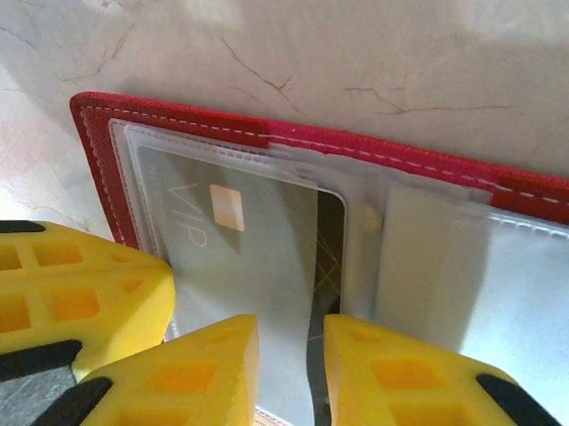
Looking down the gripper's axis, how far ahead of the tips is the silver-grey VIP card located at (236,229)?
0.011 m
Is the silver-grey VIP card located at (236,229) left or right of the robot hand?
left
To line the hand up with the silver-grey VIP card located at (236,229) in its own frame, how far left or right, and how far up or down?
left 0.013 m, then up 0.022 m
